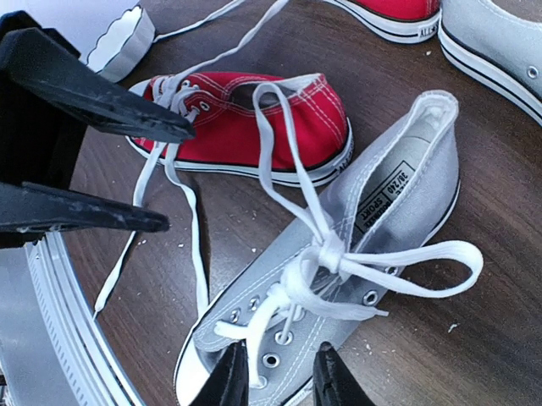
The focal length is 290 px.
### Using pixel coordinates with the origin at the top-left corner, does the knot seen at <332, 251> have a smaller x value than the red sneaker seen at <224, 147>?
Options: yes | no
no

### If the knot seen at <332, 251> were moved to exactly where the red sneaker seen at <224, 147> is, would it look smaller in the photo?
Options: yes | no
yes

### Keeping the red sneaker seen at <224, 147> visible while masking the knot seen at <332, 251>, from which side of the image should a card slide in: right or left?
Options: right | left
right

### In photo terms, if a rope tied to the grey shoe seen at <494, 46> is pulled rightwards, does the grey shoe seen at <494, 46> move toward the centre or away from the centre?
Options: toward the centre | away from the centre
away from the centre

